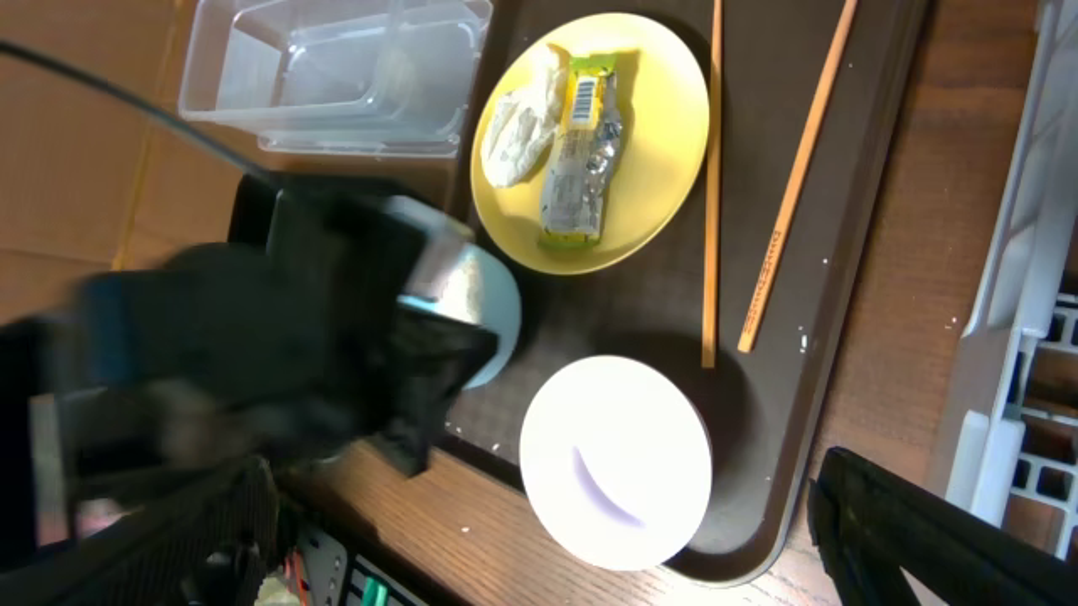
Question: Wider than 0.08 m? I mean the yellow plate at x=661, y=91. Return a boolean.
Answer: true

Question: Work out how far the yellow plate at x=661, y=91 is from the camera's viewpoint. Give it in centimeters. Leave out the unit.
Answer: 35.8

